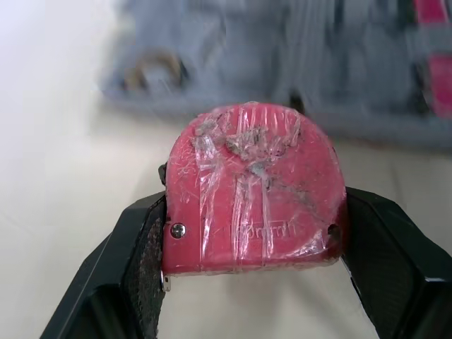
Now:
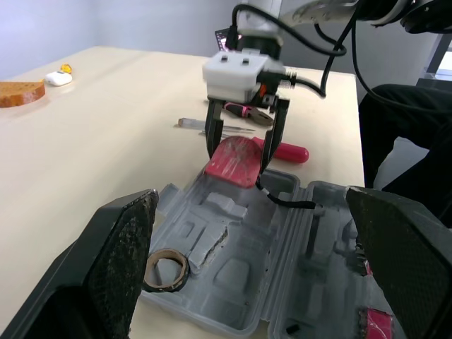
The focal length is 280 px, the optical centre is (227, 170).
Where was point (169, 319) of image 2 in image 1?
[170, 125]
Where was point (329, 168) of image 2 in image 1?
out of view
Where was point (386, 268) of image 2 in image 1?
on the gripper
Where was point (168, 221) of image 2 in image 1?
[144, 29]
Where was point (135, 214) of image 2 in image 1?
on the gripper
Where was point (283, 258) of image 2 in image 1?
[306, 35]
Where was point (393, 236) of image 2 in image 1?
on the gripper
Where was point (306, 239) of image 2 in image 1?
[331, 14]
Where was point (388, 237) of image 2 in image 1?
on the gripper
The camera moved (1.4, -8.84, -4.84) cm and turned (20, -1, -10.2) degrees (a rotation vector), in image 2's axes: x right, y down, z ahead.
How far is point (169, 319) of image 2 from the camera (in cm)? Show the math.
Match in image 1: (170, 125)
Lens distortion: small
With the camera's turn undone = (170, 125) rotated by (-20, 1, 10.2) degrees = (175, 214)
Parallax in y = 214 - 319 = -105 px
Pixels from centre = 214 - 170 = 44 px
Depth = (focal length · move down - pixels from centre · move ahead) / parallax = (280 · (-8.84) - 44 · (-4.84)) / (-105) = (-2475.2 - (-212.96)) / (-105) = -2262.24 / (-105) = 21.5 cm
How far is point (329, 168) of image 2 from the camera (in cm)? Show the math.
Match in image 1: out of view, so can't triangulate
Depth by eye ≈ 37.3 cm
